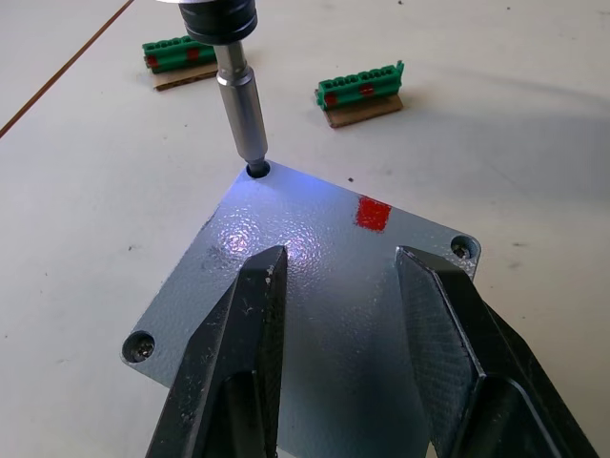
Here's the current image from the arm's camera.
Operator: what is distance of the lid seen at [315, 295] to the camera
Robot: 103 millimeters
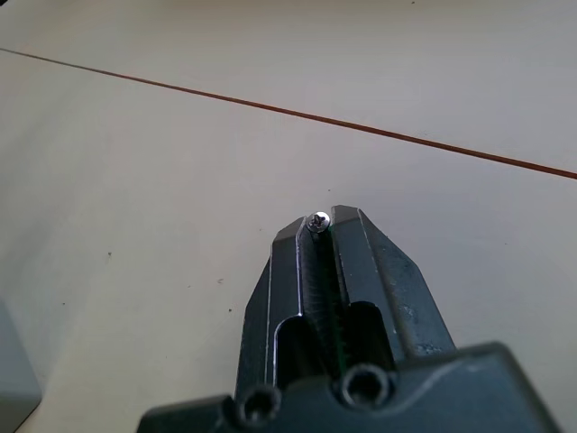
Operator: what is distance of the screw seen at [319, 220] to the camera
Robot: 88 millimeters
